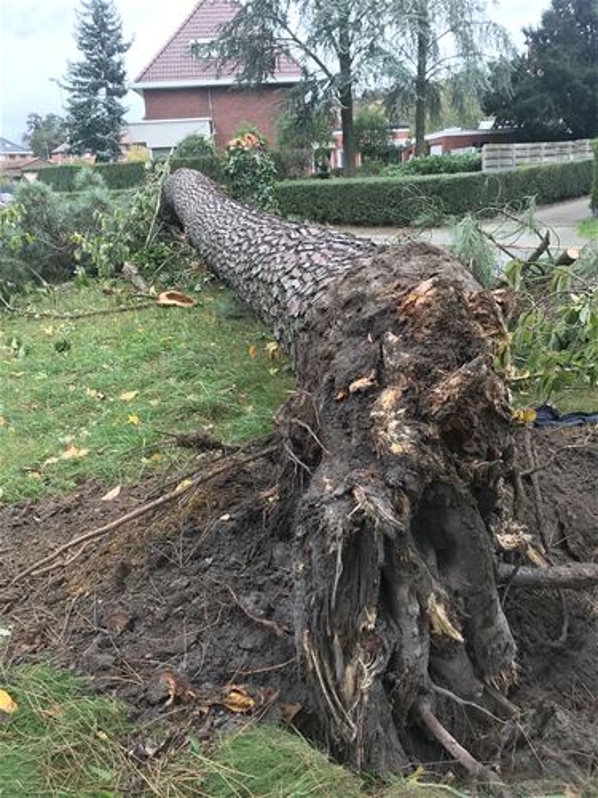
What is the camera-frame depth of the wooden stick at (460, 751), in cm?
183.9
